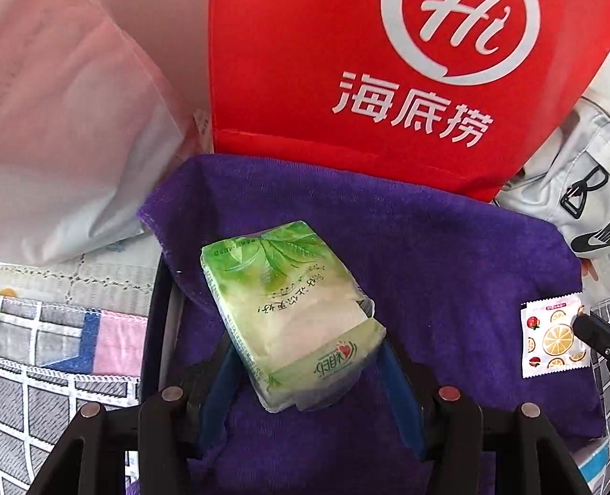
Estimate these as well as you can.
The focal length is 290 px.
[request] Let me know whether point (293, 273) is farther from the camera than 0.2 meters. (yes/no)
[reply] no
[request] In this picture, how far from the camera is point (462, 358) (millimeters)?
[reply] 164
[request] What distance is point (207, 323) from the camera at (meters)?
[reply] 0.142
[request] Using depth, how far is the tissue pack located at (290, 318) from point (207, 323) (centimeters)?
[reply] 6.0
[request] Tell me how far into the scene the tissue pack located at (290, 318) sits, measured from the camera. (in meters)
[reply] 0.104
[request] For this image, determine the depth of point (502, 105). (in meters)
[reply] 0.126
